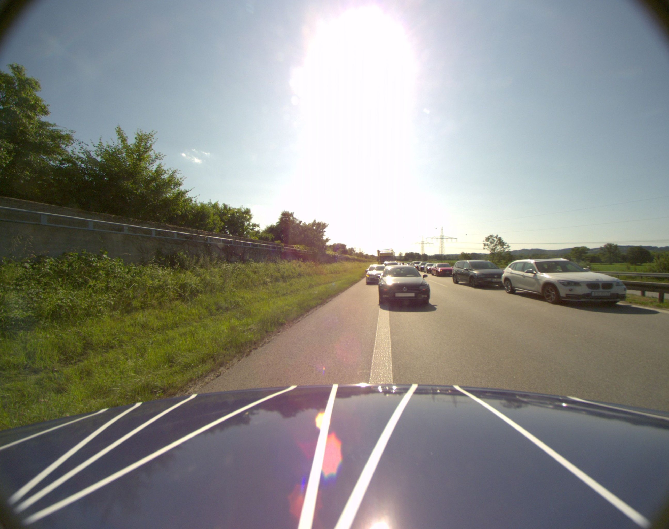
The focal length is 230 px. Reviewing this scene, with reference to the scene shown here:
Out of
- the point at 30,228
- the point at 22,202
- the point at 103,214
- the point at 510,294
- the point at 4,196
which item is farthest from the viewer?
the point at 510,294

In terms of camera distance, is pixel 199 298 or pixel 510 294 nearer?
pixel 199 298

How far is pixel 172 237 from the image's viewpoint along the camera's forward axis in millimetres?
8370

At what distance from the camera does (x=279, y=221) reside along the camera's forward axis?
24181mm

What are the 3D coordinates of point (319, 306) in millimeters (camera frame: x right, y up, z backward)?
(-650, -1564, -9222)

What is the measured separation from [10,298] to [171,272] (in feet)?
13.7

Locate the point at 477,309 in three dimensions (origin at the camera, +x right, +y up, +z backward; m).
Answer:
(4.82, -1.43, -8.01)

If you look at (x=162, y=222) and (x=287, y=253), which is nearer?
(x=162, y=222)

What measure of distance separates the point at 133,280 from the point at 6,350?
297 cm

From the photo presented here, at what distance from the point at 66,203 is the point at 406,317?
10351mm

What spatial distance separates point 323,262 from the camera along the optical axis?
29595mm

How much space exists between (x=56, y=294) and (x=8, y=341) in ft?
4.37

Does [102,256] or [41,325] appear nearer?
[41,325]

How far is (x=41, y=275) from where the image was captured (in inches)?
191

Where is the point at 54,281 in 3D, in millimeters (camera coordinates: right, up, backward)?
(-6052, -315, -5051)

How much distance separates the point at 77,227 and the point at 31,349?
11.6ft

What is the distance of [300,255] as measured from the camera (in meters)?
21.7

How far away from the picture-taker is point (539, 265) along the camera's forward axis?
9210 mm

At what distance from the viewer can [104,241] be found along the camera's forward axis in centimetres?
657

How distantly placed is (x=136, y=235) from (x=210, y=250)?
128 inches

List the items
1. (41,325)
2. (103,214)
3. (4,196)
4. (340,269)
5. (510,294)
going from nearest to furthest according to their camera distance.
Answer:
(41,325) < (4,196) < (103,214) < (510,294) < (340,269)

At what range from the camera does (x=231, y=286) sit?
9.93 metres

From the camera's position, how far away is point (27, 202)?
6.47 m
